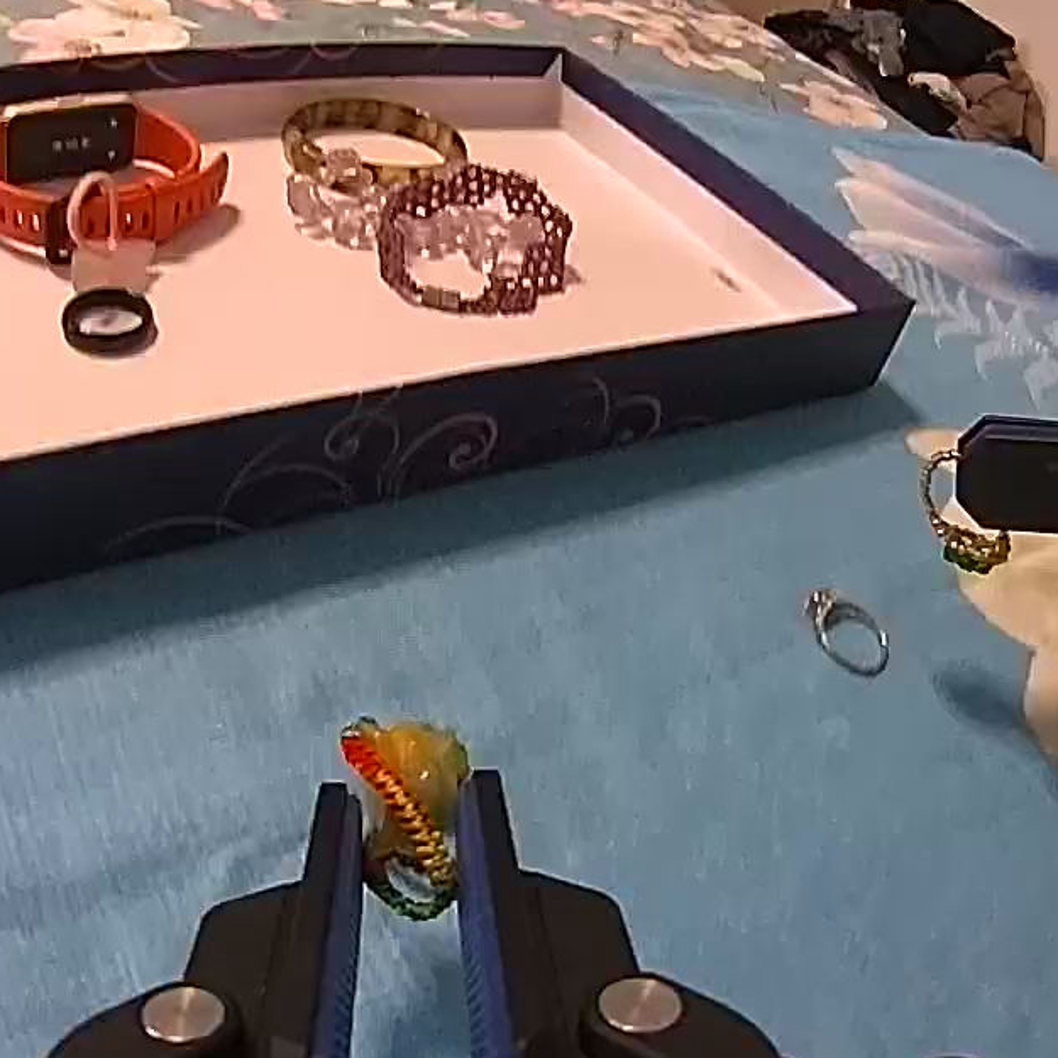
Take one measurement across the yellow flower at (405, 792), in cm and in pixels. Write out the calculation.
Physical size ≈ 2.5 cm
Edges: (405, 720), (405, 916)
Size in the image = 916 − 720 = 196 px
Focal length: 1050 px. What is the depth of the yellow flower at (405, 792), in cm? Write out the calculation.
Depth = focal length × physical size ÷ size in the image = 1050 × 2.5 ÷ 196 = 13.4 cm
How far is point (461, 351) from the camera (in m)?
0.261
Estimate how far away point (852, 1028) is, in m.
0.149
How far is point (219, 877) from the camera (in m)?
0.152
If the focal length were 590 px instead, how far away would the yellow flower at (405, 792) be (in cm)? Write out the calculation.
Depth = focal length × physical size ÷ size in the image = 590 × 2.5 ÷ 196 = 7.5 cm
